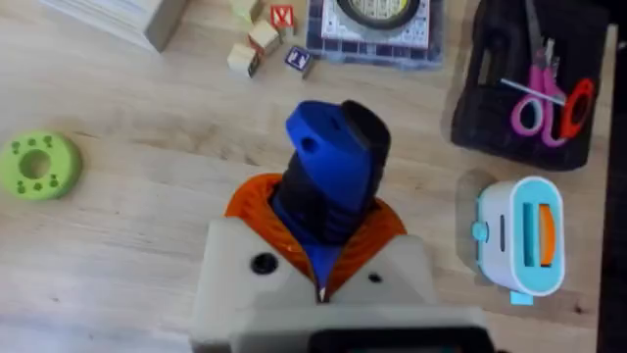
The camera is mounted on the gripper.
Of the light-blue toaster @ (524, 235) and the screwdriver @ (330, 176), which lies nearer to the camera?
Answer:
the screwdriver
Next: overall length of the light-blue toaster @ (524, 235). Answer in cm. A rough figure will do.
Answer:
15 centimeters
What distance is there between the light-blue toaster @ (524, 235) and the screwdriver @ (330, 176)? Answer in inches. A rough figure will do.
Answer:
14 inches
